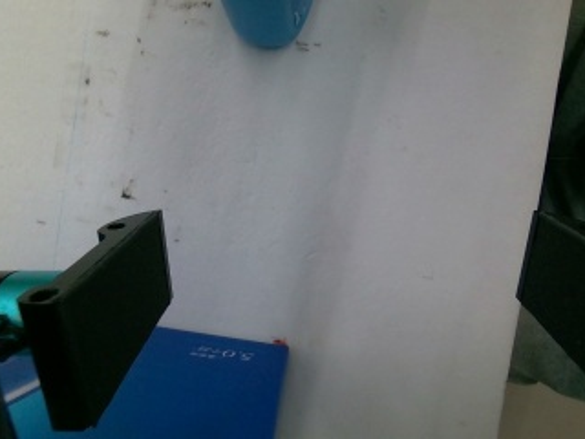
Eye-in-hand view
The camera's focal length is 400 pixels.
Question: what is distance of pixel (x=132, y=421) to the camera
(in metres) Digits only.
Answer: 0.156

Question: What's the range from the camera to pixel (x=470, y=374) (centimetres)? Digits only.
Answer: 24.5

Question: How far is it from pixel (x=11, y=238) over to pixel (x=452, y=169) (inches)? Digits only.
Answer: 11.1

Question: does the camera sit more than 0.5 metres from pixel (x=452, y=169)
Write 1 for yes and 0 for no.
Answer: 0

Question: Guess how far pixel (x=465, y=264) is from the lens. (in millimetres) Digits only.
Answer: 244

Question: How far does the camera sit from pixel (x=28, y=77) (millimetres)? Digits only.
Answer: 256

